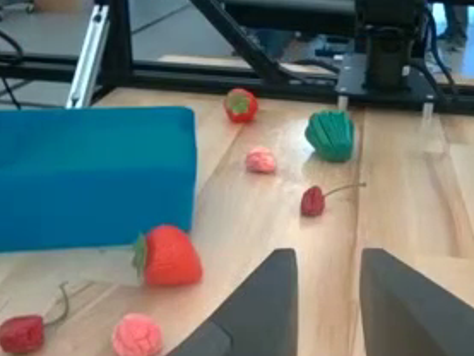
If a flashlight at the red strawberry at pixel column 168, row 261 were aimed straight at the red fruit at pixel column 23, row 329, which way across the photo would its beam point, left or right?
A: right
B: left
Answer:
B: left
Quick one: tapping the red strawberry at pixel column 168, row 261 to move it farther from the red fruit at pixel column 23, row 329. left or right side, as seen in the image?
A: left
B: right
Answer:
A: left
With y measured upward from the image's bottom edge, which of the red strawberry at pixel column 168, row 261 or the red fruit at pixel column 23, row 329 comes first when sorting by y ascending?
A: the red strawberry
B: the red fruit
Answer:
B: the red fruit
